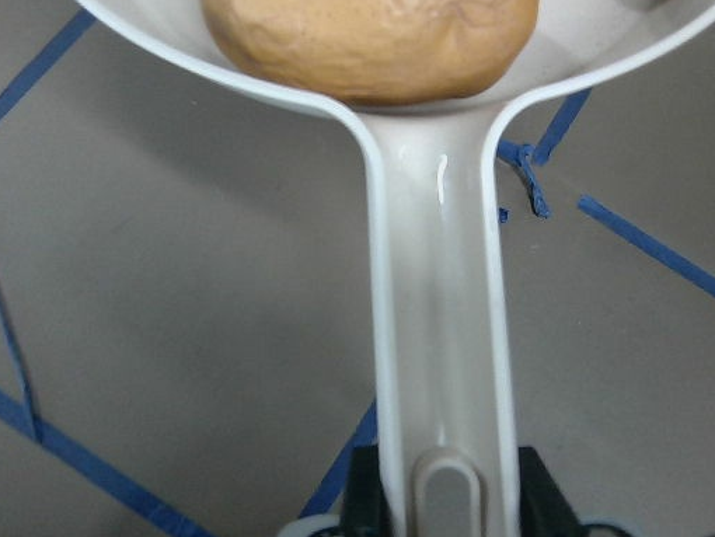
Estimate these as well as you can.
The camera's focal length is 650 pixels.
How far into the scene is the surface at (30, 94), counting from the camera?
0.330 m.
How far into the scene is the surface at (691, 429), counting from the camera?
0.314 m.
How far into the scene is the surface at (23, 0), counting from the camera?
0.343 m.
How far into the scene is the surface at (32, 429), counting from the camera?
0.288 m.
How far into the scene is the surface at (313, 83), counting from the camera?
0.191 m.
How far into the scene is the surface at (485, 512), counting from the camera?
0.139 m.
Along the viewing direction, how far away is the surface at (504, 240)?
0.332 m.
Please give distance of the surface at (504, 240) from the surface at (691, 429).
0.132 m.
